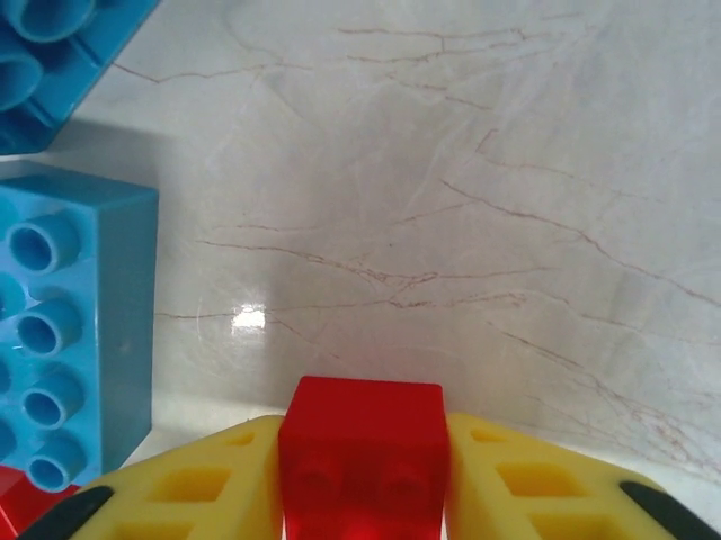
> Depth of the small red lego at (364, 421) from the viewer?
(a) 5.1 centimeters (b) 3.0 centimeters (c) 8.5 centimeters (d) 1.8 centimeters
(c) 8.5 centimeters
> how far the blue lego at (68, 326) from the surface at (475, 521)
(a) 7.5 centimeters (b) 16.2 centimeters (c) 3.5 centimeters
(a) 7.5 centimeters
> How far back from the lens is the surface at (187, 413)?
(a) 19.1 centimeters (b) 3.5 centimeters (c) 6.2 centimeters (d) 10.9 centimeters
(d) 10.9 centimeters
